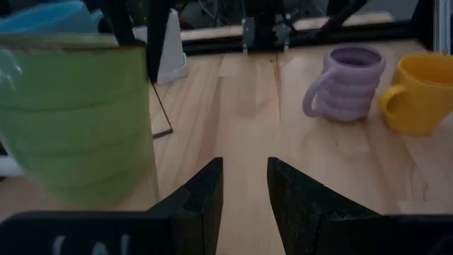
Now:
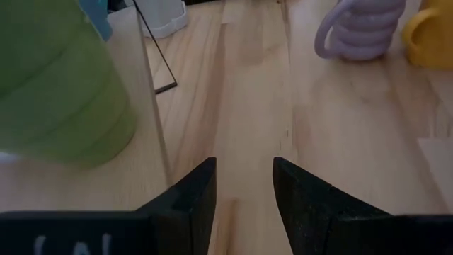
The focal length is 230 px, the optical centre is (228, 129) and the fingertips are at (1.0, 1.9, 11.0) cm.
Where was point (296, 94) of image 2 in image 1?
[286, 148]
